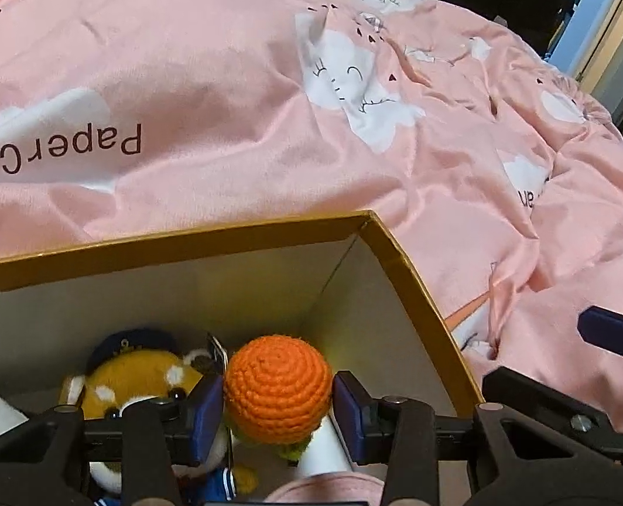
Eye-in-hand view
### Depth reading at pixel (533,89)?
I'd estimate 605 millimeters.

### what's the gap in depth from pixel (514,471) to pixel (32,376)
Pixel (32,376) is farther by 107 millimeters.

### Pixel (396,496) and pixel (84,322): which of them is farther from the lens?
That's pixel (84,322).

